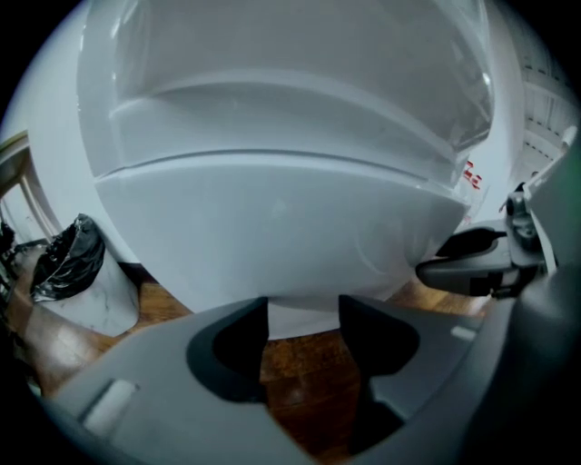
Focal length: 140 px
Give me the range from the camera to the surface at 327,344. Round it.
About 28 centimeters.
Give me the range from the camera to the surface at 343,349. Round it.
About 27 centimeters.
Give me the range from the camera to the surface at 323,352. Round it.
About 26 centimeters.
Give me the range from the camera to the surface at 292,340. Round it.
About 28 centimeters.
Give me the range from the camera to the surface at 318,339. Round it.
About 28 centimeters.
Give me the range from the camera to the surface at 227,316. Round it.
About 7 centimeters.
